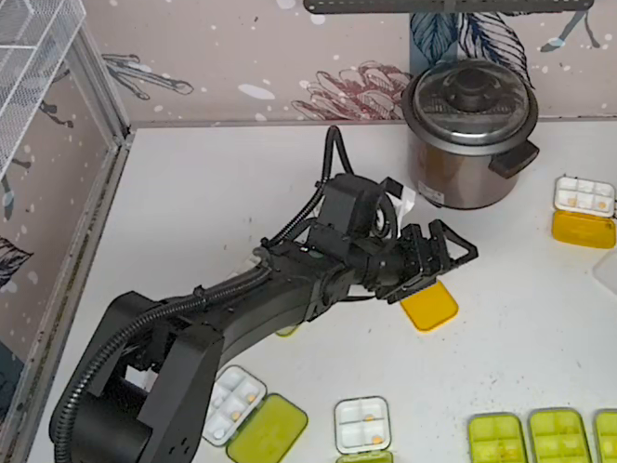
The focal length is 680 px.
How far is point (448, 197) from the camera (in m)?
1.060
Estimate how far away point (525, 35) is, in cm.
115.8
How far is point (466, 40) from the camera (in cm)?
116.3
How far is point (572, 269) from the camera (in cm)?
105.4
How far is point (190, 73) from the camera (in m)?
1.214
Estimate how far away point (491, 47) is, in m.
1.177
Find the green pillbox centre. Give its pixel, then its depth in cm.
(498, 451), 85.3 cm
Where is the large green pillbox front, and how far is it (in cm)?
(561, 444), 85.9 cm
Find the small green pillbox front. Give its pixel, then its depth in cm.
(363, 427), 87.6 cm
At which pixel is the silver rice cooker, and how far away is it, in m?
(468, 121), 0.983 m
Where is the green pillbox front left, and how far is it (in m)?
(258, 427), 0.879 m
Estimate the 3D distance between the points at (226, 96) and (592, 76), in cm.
66.4
